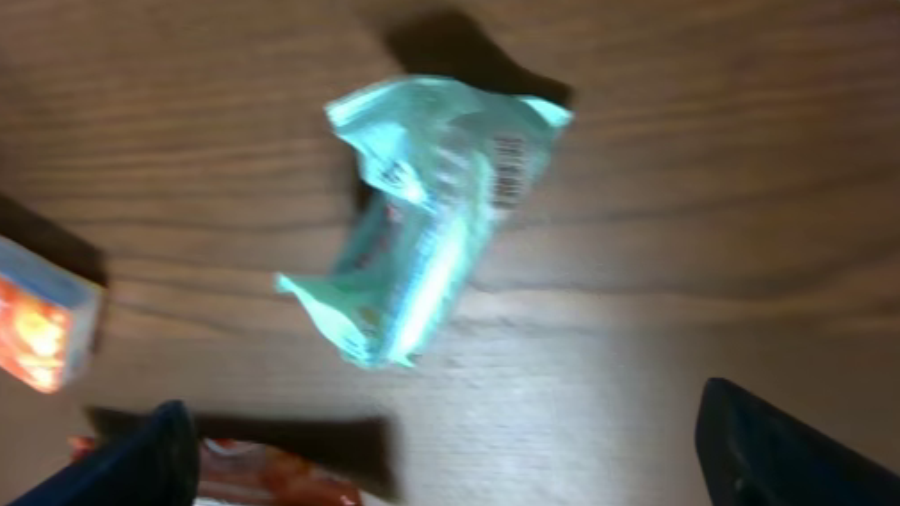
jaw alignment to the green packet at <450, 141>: right by 0.5 cm; up by 2.2 cm
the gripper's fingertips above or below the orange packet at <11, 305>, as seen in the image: below
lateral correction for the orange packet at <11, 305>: left
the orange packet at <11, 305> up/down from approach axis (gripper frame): down by 6.5 cm
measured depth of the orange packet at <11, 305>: 25.4 cm
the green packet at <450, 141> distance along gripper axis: 10.1 cm
